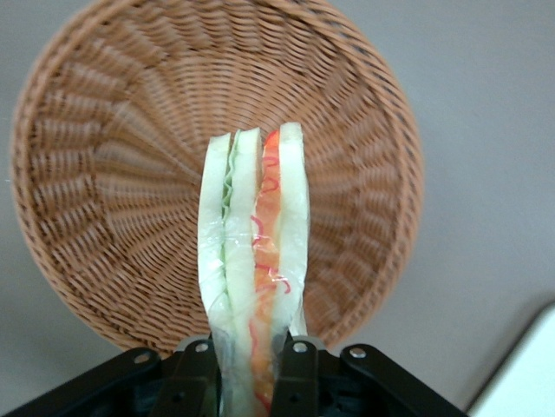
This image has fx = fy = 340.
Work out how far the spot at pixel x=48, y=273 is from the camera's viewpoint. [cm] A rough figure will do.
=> Its depth is about 26 cm.
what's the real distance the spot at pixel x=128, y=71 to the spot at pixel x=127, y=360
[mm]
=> roughly 220 mm
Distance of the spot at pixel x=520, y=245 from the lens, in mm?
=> It's roughly 302 mm from the lens.
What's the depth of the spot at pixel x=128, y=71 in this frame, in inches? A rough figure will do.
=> Its depth is about 10 in.
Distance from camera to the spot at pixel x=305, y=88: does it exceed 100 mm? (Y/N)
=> Y
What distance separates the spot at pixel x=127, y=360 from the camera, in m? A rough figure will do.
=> 0.11 m, roughly.
